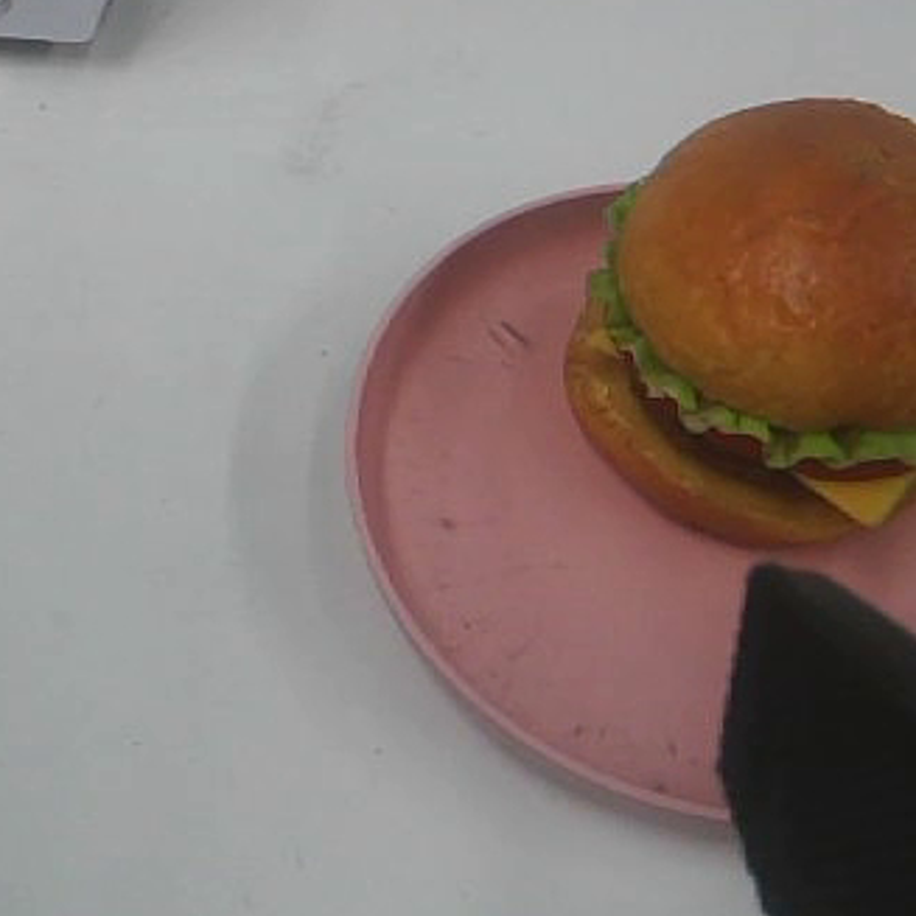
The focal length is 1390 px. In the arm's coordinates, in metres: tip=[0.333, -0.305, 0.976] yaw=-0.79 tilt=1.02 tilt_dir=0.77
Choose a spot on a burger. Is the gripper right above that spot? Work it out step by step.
Burger: at (813, 312)
Where the gripper would land: below the picture
Gap right in the picture: about 0.127 m
Gap up in the picture: about 0.160 m
Picture right, in the arm's axes = (cos(yaw), sin(yaw)) = (cos(-0.79), sin(-0.79)) = (0.704, -0.710)
Picture up, in the arm's axes = (-sin(yaw), cos(yaw)) = (0.710, 0.704)
Move = gap right * picture right + gap up * picture up = 0.127 * (0.704, -0.710) + 0.160 * (0.710, 0.704) = (0.203, 0.022) m
New position = tip + move = (0.333, -0.305) + (0.203, 0.022) = (0.536, -0.283) m
Length of the move = sqrt(0.203^2 + 0.022^2) = 0.204 m
Lined up (within 0.02 m)? 0.204 >= 0.02, so no
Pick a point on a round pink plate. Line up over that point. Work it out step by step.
Round pink plate: at (547, 533)
Where the gripper would land: below the picture
Gap right in the picture: about 0.074 m
Gap up in the picture: about 0.144 m
Picture right, in the arm's axes = (cos(yaw), sin(yaw)) = (cos(-0.79), sin(-0.79)) = (0.704, -0.710)
Picture up, in the arm's axes = (-sin(yaw), cos(yaw)) = (0.710, 0.704)
Move = gap right * picture right + gap up * picture up = 0.074 * (0.704, -0.710) + 0.144 * (0.710, 0.704) = (0.154, 0.049) m
New position = tip + move = (0.333, -0.305) + (0.154, 0.049) = (0.487, -0.256) m
Length of the move = sqrt(0.154^2 + 0.049^2) = 0.162 m
Lined up to begin with (within 0.02 m)? 0.162 >= 0.02, so no
